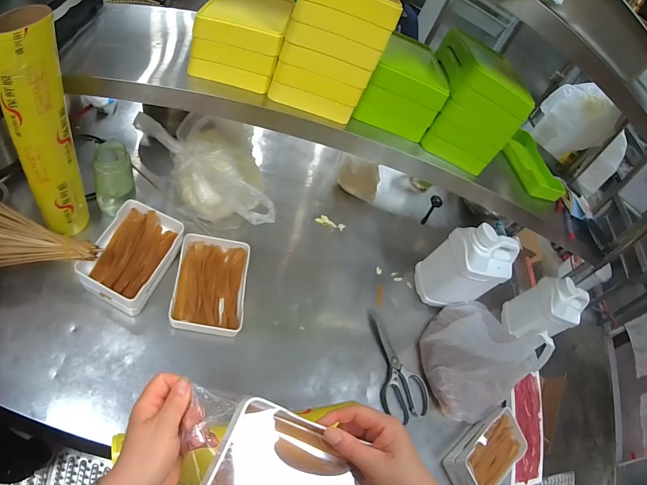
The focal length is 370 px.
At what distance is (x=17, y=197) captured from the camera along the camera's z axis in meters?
0.624

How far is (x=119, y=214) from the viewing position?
21.92 inches

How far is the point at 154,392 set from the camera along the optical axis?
11.95 inches

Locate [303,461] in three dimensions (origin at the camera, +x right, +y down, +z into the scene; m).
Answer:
(-0.011, 0.209, 0.315)

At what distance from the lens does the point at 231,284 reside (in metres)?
0.621

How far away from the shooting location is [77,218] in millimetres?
544

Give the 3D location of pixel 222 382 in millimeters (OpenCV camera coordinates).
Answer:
(-154, 220, 537)

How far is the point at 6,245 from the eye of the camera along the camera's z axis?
1.351ft

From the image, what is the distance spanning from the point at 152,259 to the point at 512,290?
87.0 cm

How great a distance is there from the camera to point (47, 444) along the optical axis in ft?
2.663

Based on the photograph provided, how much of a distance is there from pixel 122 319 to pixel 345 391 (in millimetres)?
394

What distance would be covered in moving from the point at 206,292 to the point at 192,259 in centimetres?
6.4

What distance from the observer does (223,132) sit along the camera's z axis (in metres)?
0.673

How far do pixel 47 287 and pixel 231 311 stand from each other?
1.084ft

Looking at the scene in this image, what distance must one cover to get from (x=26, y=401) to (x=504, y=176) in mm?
881

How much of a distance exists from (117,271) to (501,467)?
79.4 centimetres

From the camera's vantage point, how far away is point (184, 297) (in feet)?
1.878

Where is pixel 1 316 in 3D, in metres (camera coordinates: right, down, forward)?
(-0.524, 0.113, 0.432)
